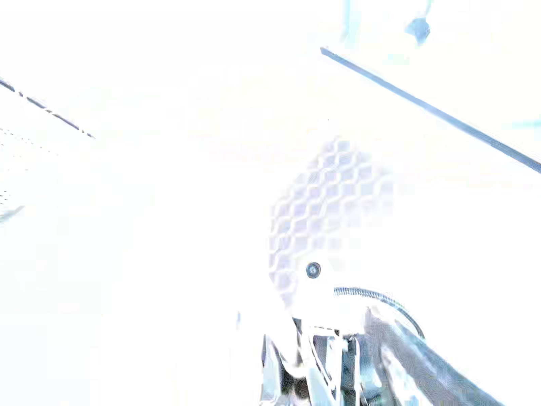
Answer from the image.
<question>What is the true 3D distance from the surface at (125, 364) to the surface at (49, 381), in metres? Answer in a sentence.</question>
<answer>The direct distance between the surface at (125, 364) and the surface at (49, 381) works out to 0.384 m.</answer>
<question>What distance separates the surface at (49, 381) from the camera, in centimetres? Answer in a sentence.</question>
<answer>From where the picture was taken, the surface at (49, 381) is about 31.0 cm away.</answer>
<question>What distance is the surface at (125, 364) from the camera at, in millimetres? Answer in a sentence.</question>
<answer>The camera is separated from the surface at (125, 364) by 82 mm.</answer>
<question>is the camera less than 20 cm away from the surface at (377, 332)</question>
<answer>yes</answer>
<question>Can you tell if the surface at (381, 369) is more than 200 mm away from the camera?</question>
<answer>no</answer>
